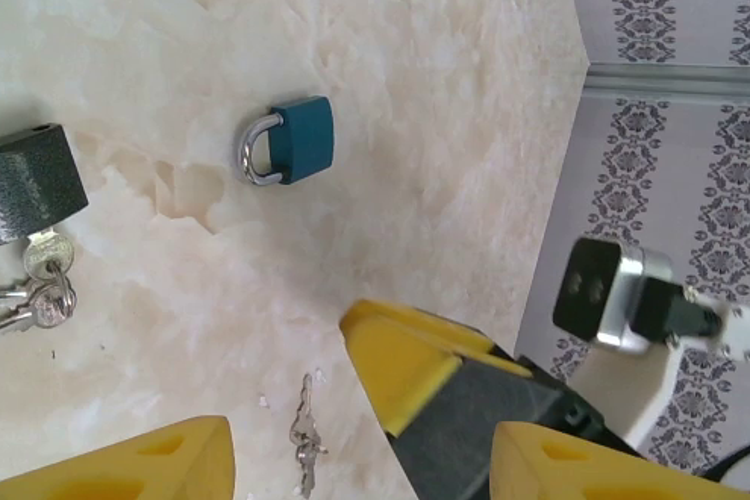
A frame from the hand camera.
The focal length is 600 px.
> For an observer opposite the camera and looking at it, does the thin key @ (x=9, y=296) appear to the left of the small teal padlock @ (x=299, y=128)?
no
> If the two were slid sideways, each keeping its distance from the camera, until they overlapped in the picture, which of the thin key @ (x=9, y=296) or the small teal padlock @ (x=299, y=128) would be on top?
the thin key
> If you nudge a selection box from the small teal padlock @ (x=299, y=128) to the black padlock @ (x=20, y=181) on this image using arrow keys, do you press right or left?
left
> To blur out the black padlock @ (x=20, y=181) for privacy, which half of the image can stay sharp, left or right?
right
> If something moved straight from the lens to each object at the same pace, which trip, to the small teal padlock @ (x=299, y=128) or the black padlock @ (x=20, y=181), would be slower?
the small teal padlock
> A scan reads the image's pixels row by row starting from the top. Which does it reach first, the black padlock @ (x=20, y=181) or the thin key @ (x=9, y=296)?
the black padlock
